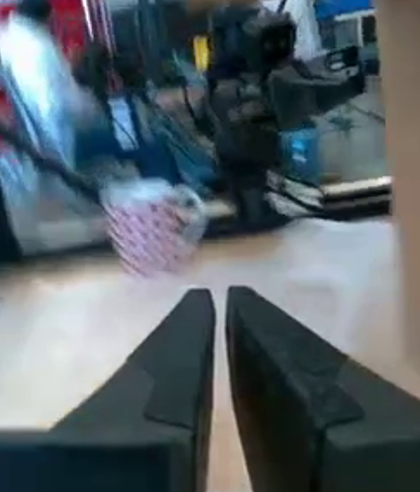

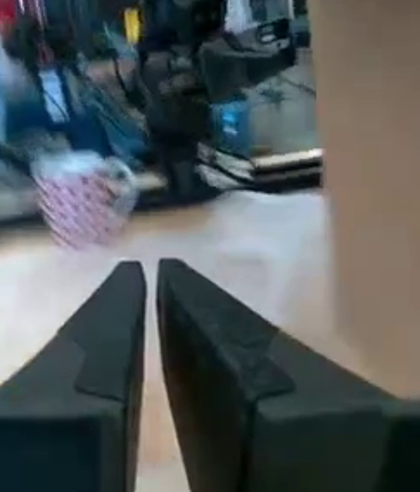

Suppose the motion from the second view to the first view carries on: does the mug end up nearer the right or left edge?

right

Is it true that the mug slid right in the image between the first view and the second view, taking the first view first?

no

